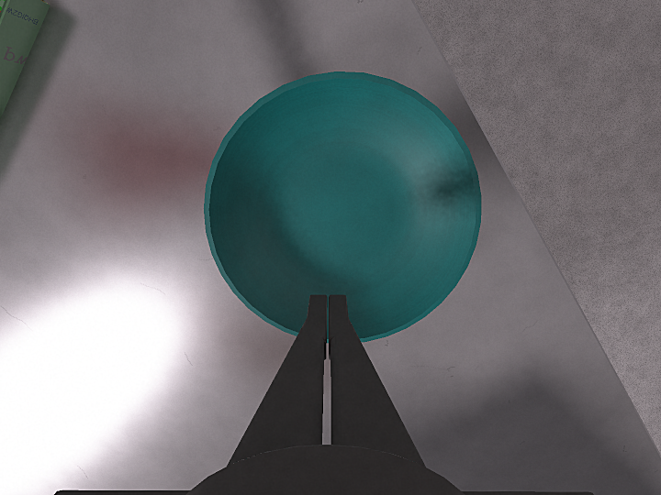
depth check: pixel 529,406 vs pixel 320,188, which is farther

Pixel 529,406 is more distant.

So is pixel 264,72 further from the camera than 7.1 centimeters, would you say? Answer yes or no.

Yes.

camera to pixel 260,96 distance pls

The depth is 17.5 centimeters.

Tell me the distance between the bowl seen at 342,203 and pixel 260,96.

Best guess: 8.0 centimeters.

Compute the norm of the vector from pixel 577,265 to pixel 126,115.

Around 146.3 centimeters.

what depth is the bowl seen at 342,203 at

18.9 centimeters, roughly.

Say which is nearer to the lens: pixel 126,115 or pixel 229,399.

Pixel 126,115 is in front.

